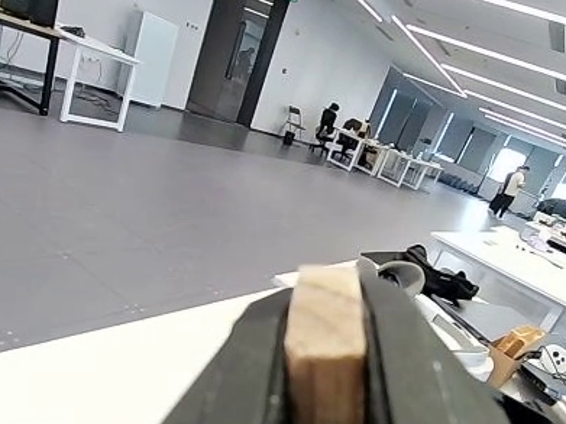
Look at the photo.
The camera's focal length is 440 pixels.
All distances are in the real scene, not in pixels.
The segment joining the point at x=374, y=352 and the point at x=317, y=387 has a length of 1.1cm.
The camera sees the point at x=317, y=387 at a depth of 6.7cm.
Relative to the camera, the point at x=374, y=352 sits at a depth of 6.5cm.
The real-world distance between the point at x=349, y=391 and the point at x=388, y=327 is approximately 1.2cm.
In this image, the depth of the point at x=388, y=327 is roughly 6.9cm.
